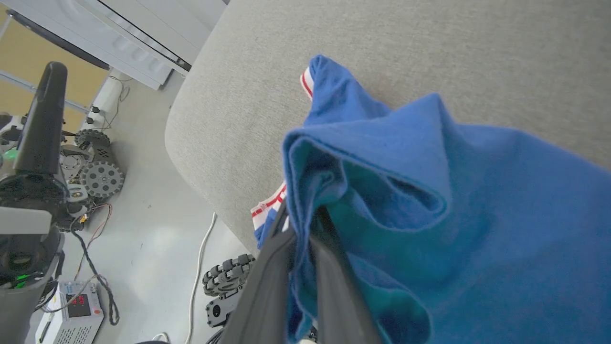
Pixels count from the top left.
If I'm looking through this camera, how far away is point (277, 62), in millimeters? 285 millimetres.
If I'm looking through this camera, how far away is point (301, 101), in millimeters? 244 millimetres.
How far is point (301, 101) to point (289, 50), in millimeters? 82 millimetres.
I need to know if point (185, 155) is closer than 200 millimetres to the camera. Yes or no? No.
Is point (289, 50) nearer to the point the photo was taken from than point (512, 105)? Yes or no? No.
How far are point (49, 133) and point (277, 62) from each other, in millimeters? 222 millimetres.
Calculate the distance from point (512, 105) to point (491, 114). Answer in millimeters. 13 millimetres.
